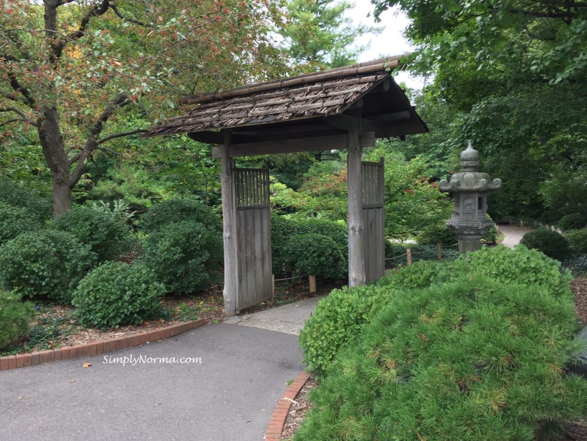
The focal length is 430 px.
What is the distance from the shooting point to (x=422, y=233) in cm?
1694

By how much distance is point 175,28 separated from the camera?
7574 millimetres

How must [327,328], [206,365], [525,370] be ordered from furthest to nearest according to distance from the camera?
[206,365], [327,328], [525,370]

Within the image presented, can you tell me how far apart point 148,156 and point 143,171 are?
8.41 feet

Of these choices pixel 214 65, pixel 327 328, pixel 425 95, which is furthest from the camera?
pixel 425 95

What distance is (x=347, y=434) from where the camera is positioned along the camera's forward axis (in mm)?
2801

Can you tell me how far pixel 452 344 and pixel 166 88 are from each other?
7276mm

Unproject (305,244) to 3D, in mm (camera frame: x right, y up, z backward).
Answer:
(248, -515, -9102)

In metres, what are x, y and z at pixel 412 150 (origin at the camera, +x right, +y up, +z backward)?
(8.12, 4.79, -29.41)

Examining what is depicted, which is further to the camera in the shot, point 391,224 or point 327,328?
point 391,224

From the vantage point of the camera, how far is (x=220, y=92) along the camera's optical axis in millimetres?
6875

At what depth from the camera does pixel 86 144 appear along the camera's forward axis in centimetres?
938

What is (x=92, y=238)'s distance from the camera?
815 centimetres

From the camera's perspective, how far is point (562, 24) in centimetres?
879

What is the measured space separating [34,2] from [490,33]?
9970mm

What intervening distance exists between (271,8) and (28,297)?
7.49 m

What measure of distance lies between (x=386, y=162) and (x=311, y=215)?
3.17m

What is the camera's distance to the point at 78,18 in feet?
34.6

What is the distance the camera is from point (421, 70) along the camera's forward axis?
18.1ft

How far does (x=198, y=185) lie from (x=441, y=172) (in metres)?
19.9

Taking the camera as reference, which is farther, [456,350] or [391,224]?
[391,224]

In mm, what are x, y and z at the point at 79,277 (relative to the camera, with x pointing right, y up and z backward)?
(-3517, -930, -7098)
